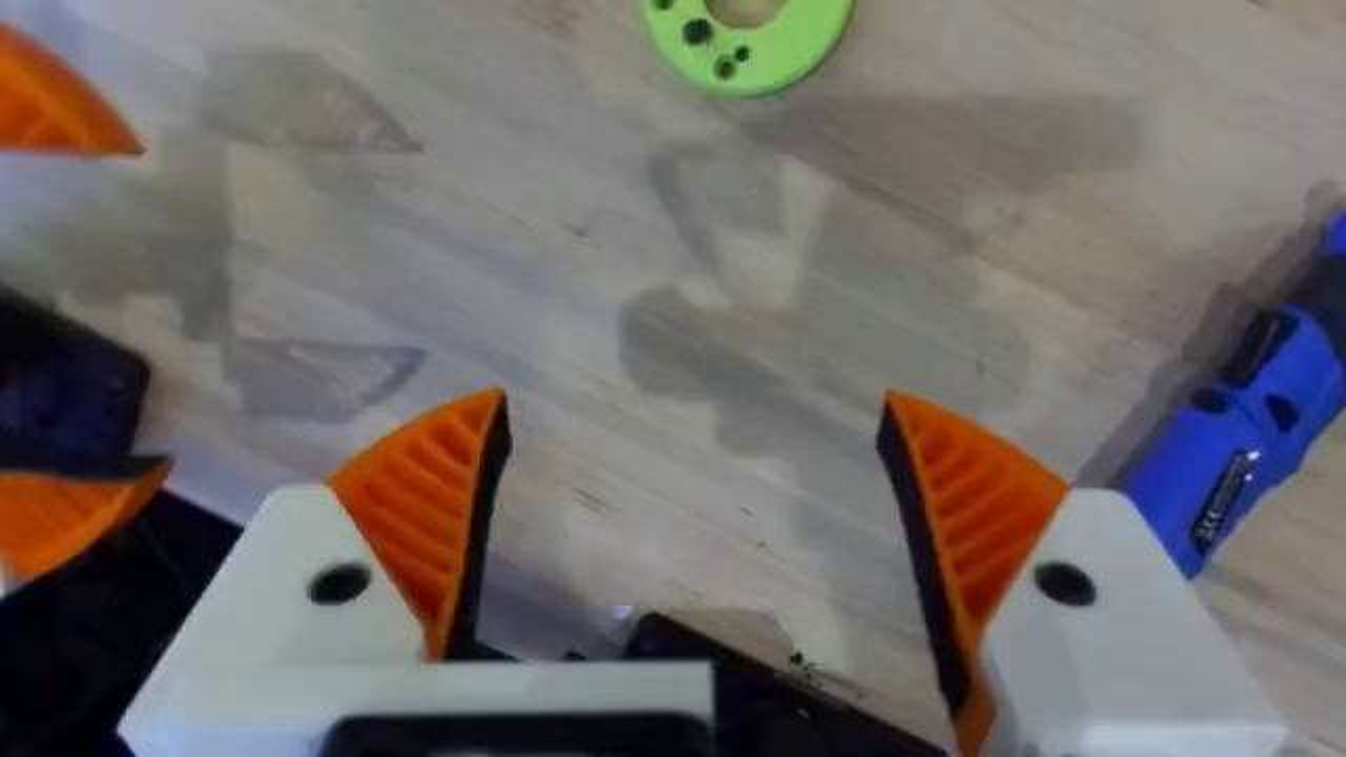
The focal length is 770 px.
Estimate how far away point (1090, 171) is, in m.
0.338
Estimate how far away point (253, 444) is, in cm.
42.2
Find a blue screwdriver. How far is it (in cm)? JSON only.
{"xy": [1241, 430], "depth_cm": 32.7}
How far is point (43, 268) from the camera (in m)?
0.405
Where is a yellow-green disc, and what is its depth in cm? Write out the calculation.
Pixel: (747, 32)
Edges: (657, 48), (831, 48)
Span in pixels = 831 - 657 = 174 px
Physical span ≈ 7.3 cm
Distance = focal length × physical span / span in pixels = 770 × 7.3 / 174 = 32.3 cm
